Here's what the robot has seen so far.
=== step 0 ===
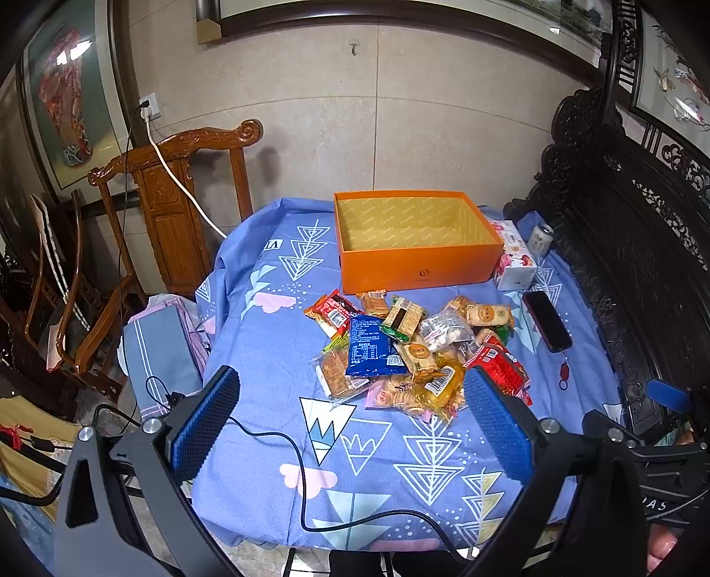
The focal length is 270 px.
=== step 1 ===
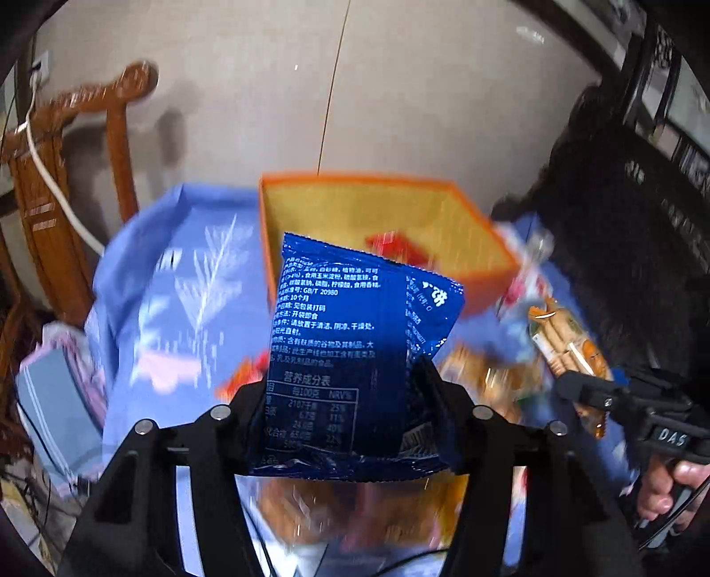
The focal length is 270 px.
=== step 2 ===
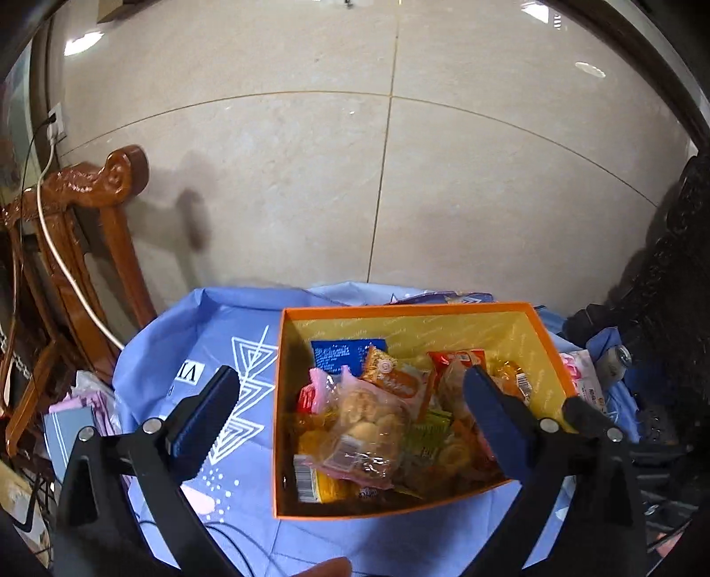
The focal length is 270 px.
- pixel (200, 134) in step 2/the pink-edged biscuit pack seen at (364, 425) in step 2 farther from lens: pixel (200, 134) in step 2
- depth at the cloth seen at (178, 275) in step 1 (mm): 358
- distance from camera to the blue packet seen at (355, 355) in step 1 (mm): 94
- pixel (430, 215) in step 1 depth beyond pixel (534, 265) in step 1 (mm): 108
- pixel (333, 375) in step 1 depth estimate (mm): 91
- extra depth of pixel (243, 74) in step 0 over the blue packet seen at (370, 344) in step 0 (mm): 84
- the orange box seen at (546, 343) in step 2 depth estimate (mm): 293
